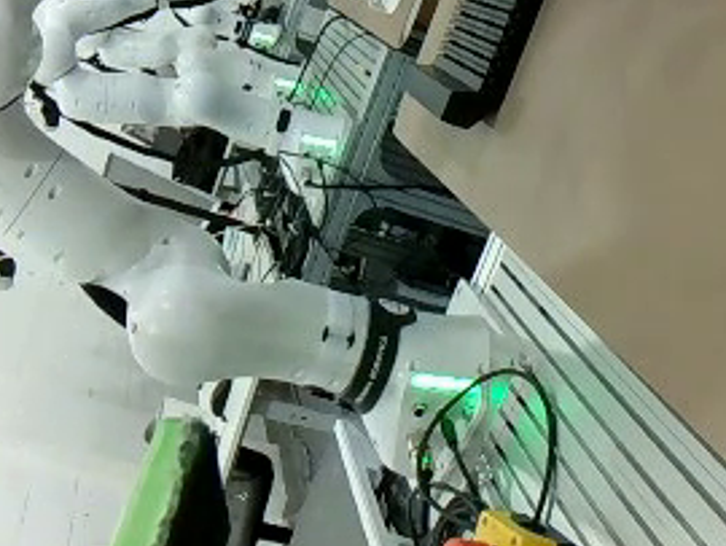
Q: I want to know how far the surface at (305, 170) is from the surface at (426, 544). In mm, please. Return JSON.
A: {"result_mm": 1238}
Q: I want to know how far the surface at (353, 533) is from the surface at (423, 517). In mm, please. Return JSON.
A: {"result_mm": 136}
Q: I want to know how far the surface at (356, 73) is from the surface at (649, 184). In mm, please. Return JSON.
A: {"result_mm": 1757}
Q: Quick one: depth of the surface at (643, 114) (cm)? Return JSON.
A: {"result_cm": 61.2}
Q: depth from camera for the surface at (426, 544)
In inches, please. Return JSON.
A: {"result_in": 41.7}
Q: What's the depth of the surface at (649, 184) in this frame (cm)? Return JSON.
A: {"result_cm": 58.6}
